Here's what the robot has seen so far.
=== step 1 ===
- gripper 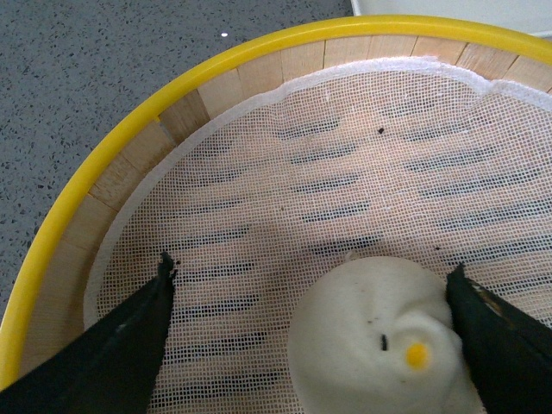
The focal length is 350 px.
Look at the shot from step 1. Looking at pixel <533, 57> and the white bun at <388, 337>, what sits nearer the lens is the white bun at <388, 337>.
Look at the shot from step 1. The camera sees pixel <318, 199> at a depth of 0.139 m.
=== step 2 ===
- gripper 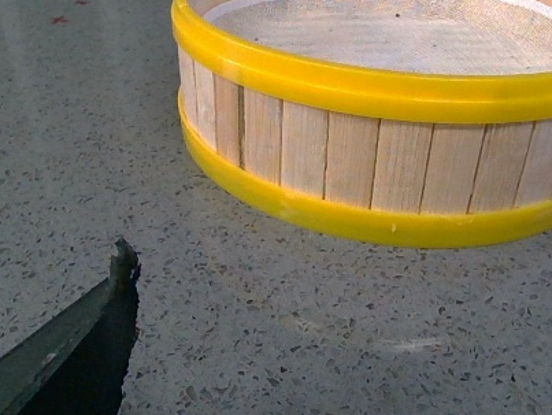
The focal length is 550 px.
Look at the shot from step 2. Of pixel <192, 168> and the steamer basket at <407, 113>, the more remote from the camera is pixel <192, 168>.
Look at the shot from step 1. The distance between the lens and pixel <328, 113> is 0.146 m.
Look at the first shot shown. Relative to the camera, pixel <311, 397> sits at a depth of 0.088 m.
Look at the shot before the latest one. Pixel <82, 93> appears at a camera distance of 0.201 m.
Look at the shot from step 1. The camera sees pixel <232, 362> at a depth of 0.119 m.
